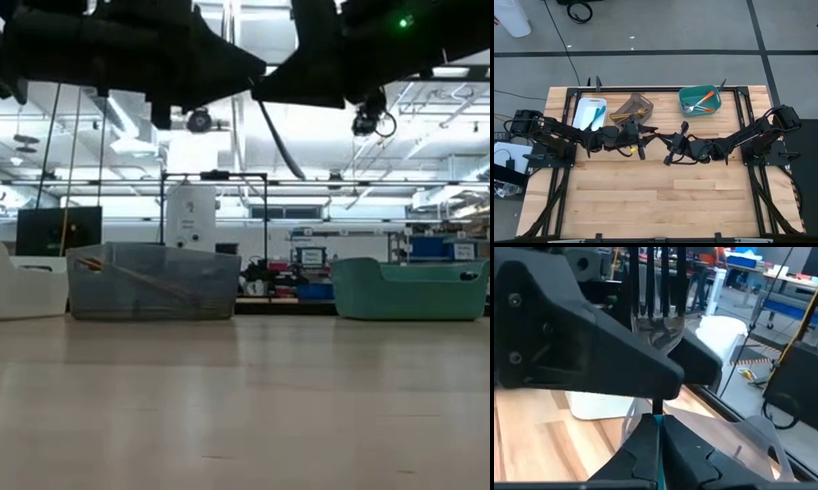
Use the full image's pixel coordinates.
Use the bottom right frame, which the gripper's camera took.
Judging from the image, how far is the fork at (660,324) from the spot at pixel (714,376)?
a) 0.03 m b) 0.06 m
a
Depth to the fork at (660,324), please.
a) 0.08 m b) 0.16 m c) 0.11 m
c
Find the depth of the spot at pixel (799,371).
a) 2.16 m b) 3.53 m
a
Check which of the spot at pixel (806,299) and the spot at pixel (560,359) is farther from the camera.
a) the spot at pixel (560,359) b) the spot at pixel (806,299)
b
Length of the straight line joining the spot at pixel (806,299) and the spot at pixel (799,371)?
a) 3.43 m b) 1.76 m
b
